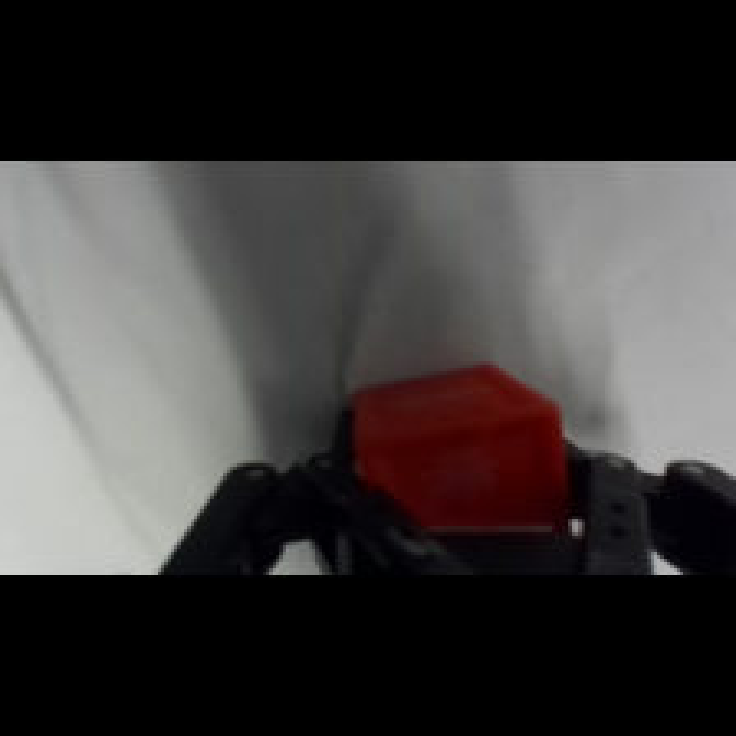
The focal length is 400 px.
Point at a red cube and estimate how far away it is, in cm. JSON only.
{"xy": [461, 441], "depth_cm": 10.4}
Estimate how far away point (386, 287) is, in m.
0.142
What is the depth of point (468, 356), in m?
0.147
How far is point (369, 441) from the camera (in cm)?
10.5
